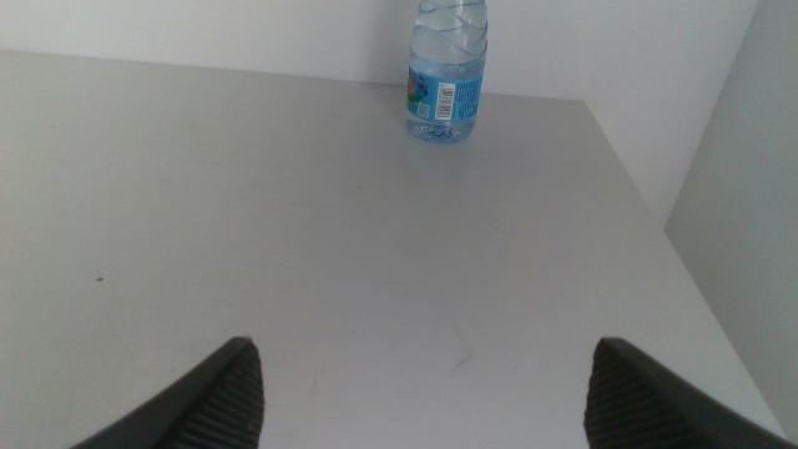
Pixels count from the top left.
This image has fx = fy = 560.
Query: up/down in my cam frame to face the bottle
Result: Up
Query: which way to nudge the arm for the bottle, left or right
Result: Right
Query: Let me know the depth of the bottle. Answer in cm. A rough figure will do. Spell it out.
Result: Forty-seven centimetres
